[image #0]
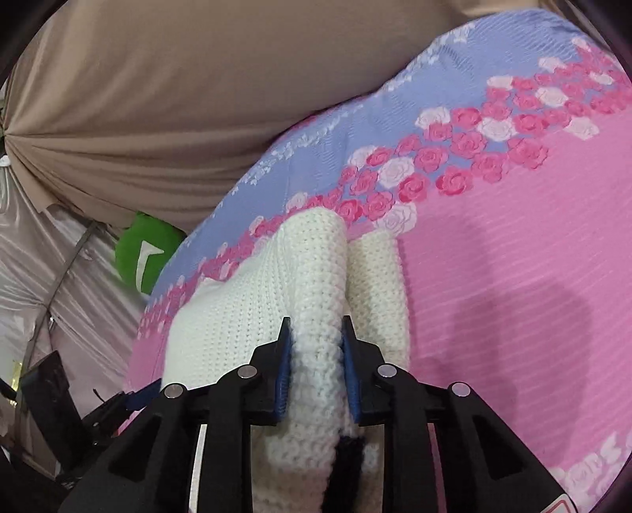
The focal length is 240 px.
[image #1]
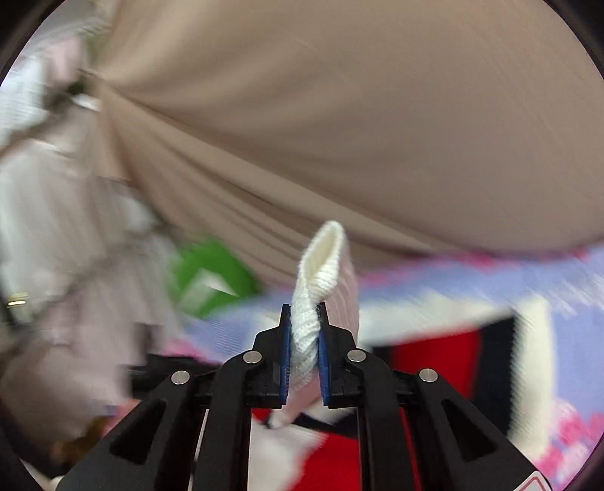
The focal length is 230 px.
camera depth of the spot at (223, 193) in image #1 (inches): 19
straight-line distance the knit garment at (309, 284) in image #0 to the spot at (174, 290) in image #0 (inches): 20
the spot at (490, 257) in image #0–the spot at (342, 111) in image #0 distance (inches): 12
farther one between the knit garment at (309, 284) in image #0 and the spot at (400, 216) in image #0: spot at (400, 216) in image #0
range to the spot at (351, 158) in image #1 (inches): 10
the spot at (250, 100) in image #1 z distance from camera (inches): 10
